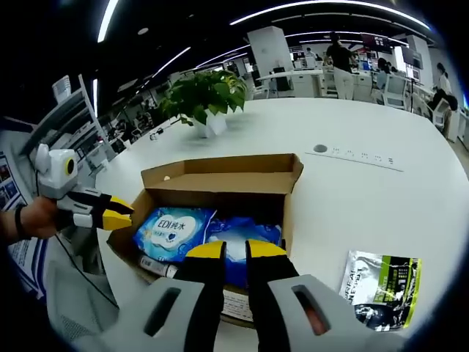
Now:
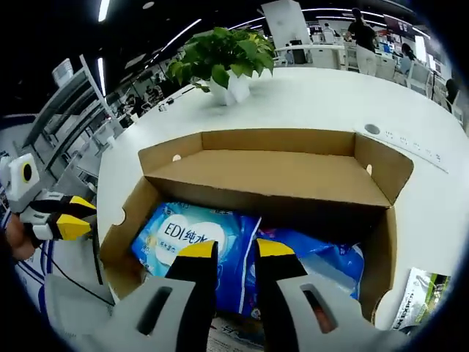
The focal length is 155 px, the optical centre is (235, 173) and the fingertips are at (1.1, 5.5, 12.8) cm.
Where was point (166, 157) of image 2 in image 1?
[160, 177]
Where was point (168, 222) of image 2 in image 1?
[160, 220]
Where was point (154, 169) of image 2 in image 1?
[152, 184]
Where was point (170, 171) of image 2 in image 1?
[163, 184]
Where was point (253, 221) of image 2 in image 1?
[213, 213]
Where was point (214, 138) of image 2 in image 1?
[194, 165]
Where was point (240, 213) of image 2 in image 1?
[205, 208]
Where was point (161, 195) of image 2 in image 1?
[155, 203]
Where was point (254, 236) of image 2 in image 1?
[212, 221]
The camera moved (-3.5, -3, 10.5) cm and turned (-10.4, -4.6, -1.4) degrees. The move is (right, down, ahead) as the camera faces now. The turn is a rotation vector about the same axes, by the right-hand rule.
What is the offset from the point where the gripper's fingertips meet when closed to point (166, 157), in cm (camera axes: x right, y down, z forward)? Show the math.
Same point in image 1: (160, 177)
Lens distortion: too large to triangulate
Depth by eye ≈ 24.2 cm
Right of the camera ≈ -11.5 cm
Down from the camera ≈ -2.7 cm
From the fingertips = (right, down, depth) − fingertips = (-11.5, -2.7, 24.2) − (1.1, 5.5, 12.8) = (-12.6, -8.2, 11.4) cm
Would the fingertips close on that exact spot? no
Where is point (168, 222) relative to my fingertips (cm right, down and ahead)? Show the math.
Same point in image 1: (160, 220)
Lens distortion: significant, but it mostly cancels in the depth
Corrected for the turn = (160, 220) rotated by (10.4, 4.6, 1.4) degrees = (176, 188)
Disparity in y = 188 − 222 = -34 px
Pixels from centre = 188 − 173 = 15 px
Depth = (focal length × move down − pixels from centre × move ahead) ÷ disparity = (155 × (-3) − 15 × 10.5) ÷ (-34) = (-465 − 157.5) ÷ (-34) = -622.5 ÷ (-34) = 18.3 cm
Right of the camera ≈ -8.8 cm
Down from the camera ≈ 6.5 cm
From the fingertips = (right, down, depth) − fingertips = (-8.8, 6.5, 18.3) − (1.1, 5.5, 12.8) = (-9.9, 1.0, 5.5) cm
Would the fingertips close on that exact spot? no
